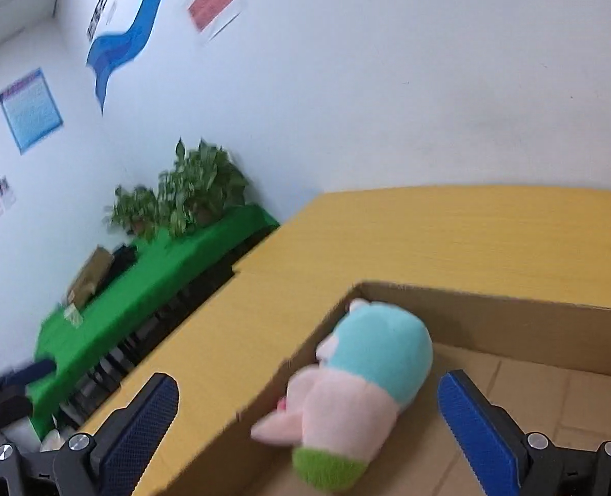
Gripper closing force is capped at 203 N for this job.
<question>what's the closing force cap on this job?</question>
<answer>203 N</answer>
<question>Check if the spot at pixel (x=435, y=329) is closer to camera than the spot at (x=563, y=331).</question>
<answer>no</answer>
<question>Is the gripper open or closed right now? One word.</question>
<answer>Open</answer>
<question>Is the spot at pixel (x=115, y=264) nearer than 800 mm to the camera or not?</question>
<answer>no</answer>
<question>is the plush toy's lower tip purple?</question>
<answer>No, it's green.</answer>
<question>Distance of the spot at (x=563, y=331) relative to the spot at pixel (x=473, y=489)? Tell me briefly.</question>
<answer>Close to 160 mm.</answer>
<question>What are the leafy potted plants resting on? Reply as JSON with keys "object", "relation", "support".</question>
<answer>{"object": "potted plants", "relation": "on", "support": "green-covered table"}</answer>
